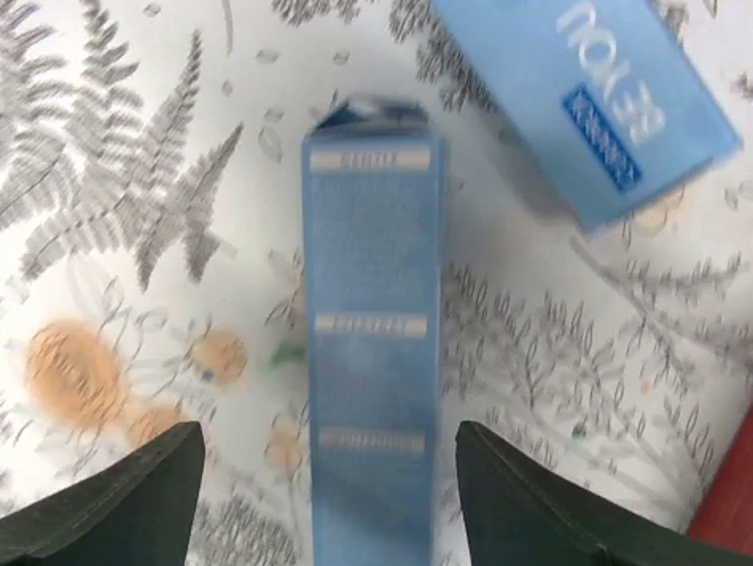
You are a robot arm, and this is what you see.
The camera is 180 mm above the tabletop.
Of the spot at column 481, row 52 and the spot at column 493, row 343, the spot at column 493, row 343 is lower.
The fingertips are 47 mm off the tabletop.
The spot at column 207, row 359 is 0 mm above the tabletop.
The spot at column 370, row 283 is 41 mm above the tabletop.
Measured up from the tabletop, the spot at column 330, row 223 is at 41 mm.
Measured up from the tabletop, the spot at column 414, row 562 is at 41 mm.
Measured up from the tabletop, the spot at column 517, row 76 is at 39 mm.
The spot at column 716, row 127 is 40 mm above the tabletop.
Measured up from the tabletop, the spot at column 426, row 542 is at 41 mm.
